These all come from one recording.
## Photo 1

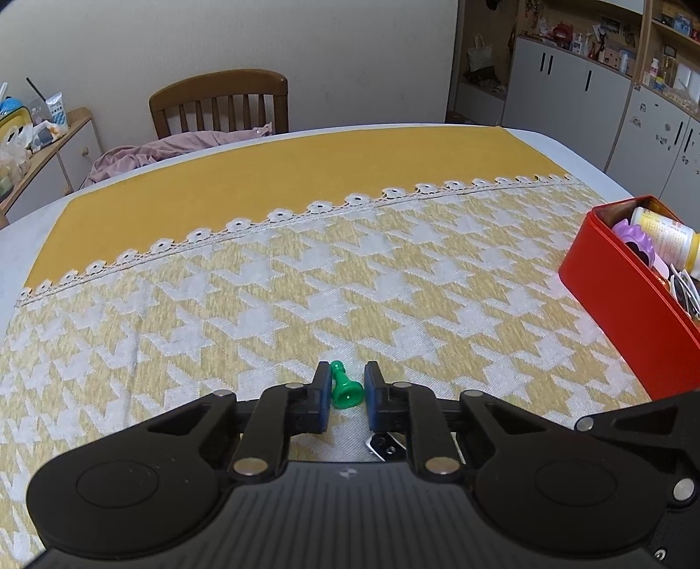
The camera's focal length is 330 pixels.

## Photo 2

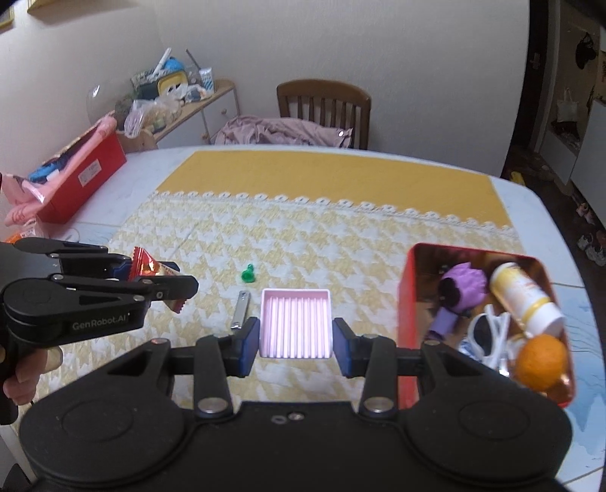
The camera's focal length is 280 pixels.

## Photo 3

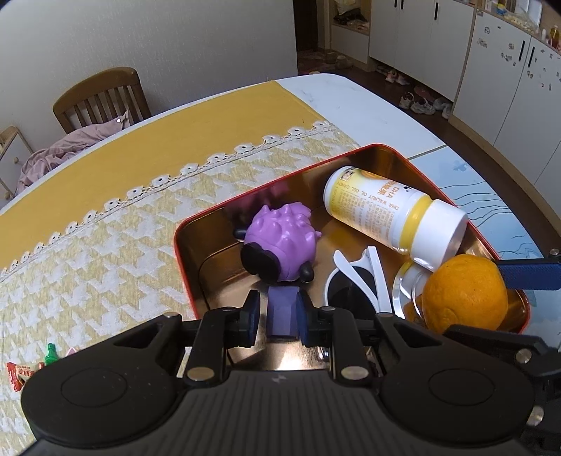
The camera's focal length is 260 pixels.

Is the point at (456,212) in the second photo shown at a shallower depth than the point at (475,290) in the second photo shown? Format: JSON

{"answer": false}

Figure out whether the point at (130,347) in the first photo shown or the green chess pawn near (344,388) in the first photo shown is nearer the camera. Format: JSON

{"answer": "green chess pawn near (344,388) in the first photo shown"}

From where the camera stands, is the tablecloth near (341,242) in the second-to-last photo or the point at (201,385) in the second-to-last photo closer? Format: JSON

{"answer": "point at (201,385) in the second-to-last photo"}

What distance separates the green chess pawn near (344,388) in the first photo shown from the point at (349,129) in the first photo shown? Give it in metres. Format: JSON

{"answer_m": 0.373}

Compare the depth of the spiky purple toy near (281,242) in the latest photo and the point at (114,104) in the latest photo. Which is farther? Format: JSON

{"answer": "point at (114,104) in the latest photo"}

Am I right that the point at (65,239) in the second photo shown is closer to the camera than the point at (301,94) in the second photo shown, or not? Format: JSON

{"answer": true}

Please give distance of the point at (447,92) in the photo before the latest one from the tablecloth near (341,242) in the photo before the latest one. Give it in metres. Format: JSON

{"answer_m": 1.006}

